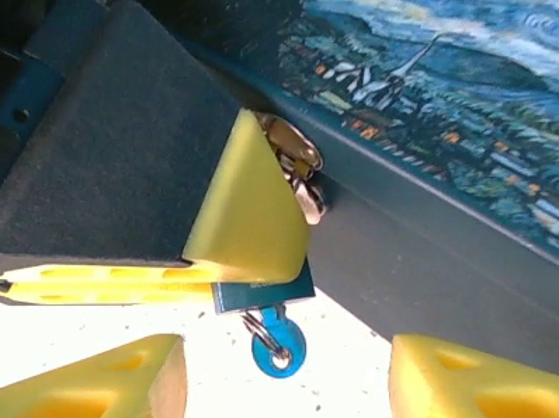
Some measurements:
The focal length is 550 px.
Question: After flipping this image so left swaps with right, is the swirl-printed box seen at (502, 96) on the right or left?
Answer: left

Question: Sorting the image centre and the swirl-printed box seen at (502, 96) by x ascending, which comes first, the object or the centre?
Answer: the centre

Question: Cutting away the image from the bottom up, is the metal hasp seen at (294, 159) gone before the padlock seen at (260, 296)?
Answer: no

